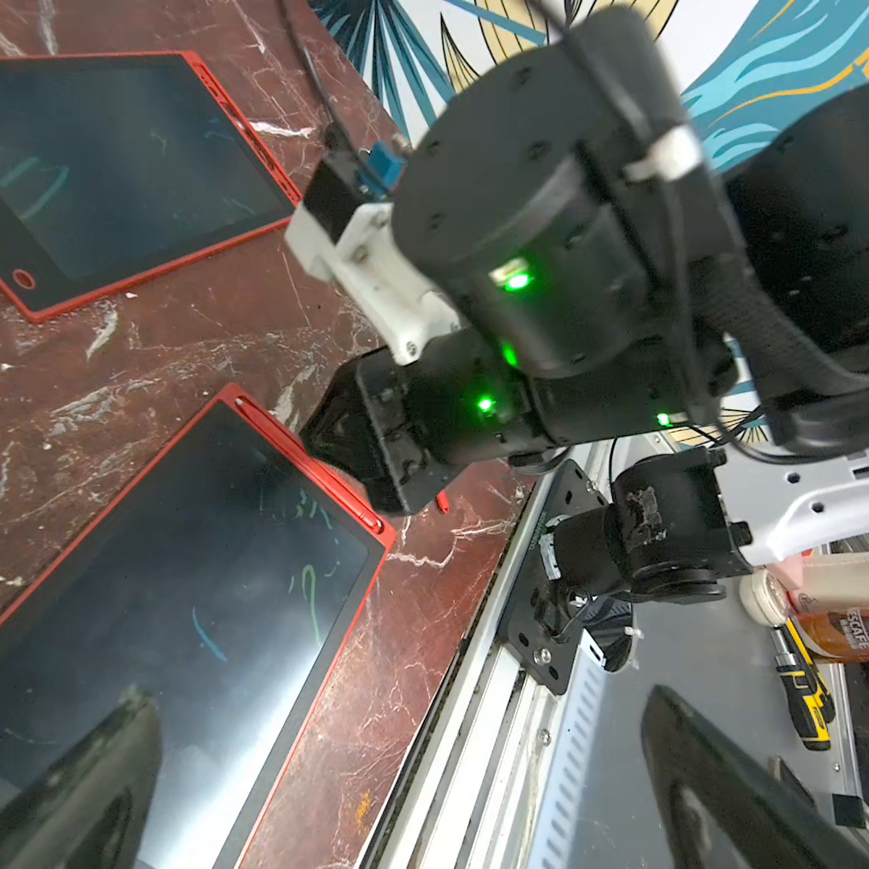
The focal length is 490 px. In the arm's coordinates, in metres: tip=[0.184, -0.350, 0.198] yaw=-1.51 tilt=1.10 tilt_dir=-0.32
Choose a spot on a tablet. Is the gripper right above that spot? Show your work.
Tablet: at (95, 167)
Going straight down, the gripper lands at: (164, 713)
Gap right in the image ≈ -0.102 m
Gap up in the image ≈ 0.274 m
Image right, in the arm's axes = (cos(yaw), sin(yaw)) = (cos(-1.51), sin(-1.51)) = (0.061, -0.998)
Image up, in the arm's axes = (-sin(yaw), cos(yaw)) = (0.998, 0.061)
Move = gap right × image right + gap up × image up = -0.102 × (0.061, -0.998) + 0.274 × (0.998, 0.061) = (0.267, 0.119) m
New position = tip + move = (0.184, -0.350) + (0.267, 0.119) = (0.451, -0.231) m
Length of the move = √(0.267² + 0.119²) = 0.292 m
Lined up (within 0.02 m)? 0.292 ≥ 0.02, so no
